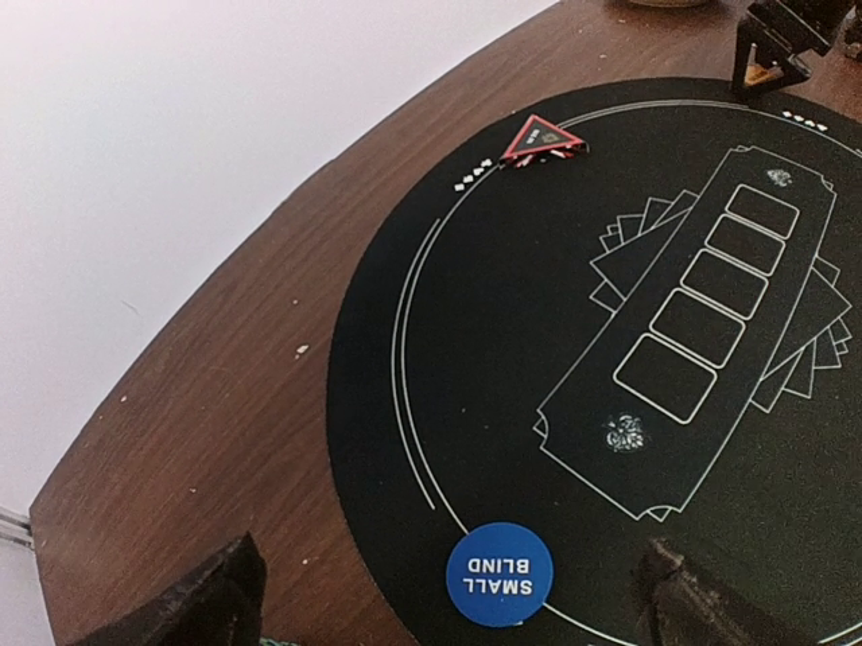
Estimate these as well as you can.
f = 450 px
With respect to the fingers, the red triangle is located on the right.
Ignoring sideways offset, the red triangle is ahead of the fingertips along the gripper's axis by 29.3 cm.
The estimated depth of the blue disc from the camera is 18.4 cm.
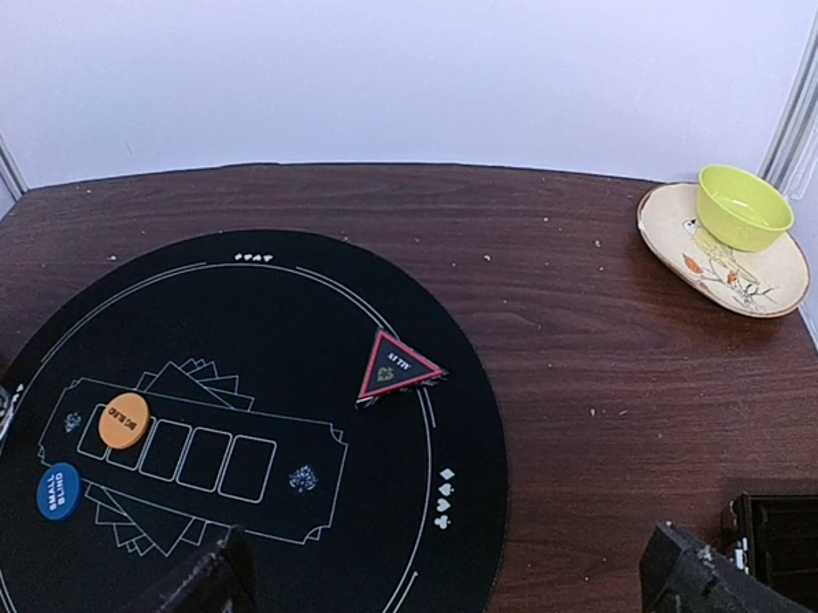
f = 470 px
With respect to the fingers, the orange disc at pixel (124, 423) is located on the left.
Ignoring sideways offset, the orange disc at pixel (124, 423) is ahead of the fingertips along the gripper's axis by 17.4 cm.
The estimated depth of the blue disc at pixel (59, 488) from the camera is 25.5 cm.
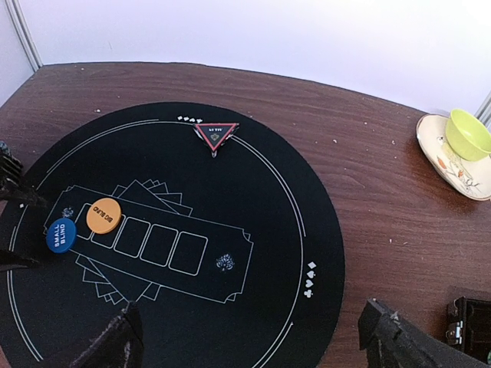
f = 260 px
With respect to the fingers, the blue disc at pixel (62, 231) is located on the left.
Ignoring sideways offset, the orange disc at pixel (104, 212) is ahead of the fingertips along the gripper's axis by 18.6 cm.
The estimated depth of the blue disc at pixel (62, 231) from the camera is 26.8 cm.
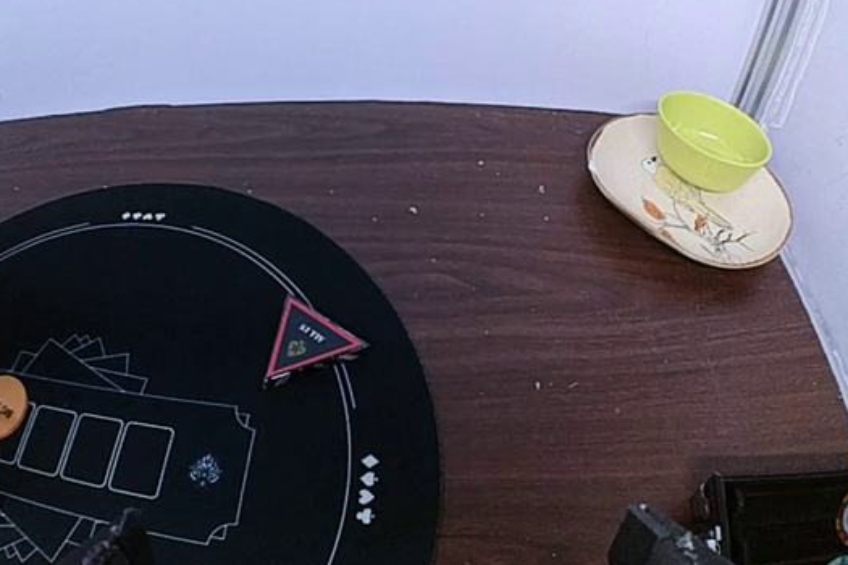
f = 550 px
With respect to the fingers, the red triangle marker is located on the left.
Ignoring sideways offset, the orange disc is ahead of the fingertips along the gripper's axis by 17.7 cm.
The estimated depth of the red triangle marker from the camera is 33.6 cm.
